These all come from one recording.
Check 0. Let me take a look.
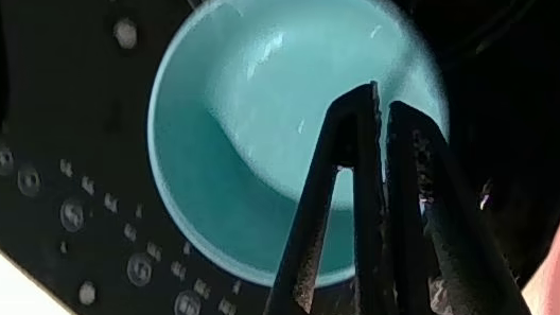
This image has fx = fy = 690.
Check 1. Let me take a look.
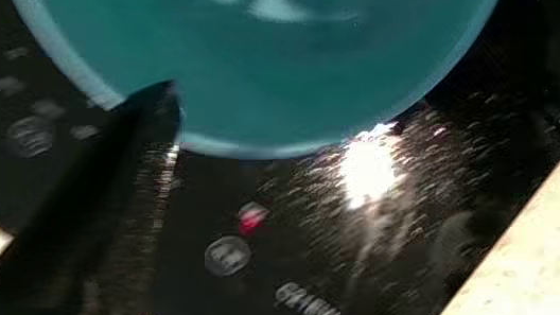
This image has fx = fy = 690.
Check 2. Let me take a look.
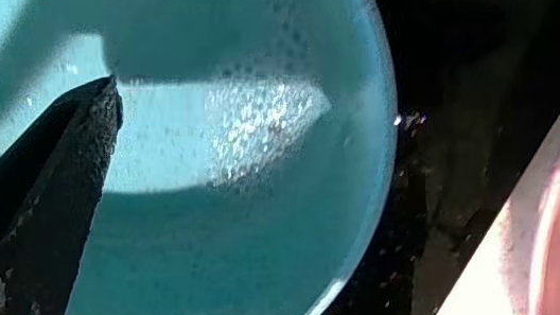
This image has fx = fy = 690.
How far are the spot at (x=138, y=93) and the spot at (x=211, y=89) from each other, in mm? 16 mm
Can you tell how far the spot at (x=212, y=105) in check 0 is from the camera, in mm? 290 mm
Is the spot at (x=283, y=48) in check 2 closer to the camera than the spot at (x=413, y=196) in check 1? yes
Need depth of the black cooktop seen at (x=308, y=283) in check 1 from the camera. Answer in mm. 218 mm
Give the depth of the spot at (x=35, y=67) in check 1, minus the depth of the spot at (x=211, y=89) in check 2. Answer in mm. 57 mm
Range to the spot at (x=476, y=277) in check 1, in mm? 211 mm
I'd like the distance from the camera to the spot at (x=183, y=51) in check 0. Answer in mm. 268 mm
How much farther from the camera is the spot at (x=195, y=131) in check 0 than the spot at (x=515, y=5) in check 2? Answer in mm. 127 mm
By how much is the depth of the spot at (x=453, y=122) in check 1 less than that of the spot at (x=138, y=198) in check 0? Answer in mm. 129 mm
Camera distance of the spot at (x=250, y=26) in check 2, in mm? 150 mm
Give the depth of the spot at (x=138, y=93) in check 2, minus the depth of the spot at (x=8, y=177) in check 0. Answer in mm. -185 mm
